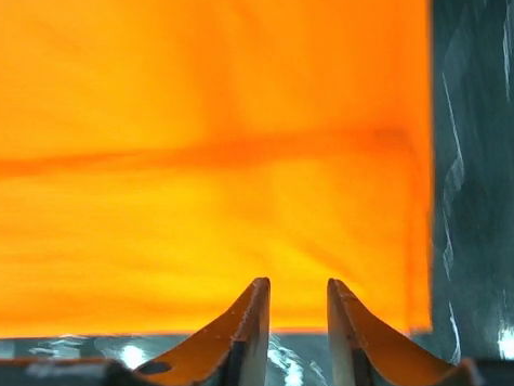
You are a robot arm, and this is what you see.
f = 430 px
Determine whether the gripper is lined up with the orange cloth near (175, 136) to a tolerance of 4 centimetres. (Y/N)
N
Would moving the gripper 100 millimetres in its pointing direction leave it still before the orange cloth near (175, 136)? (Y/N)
N
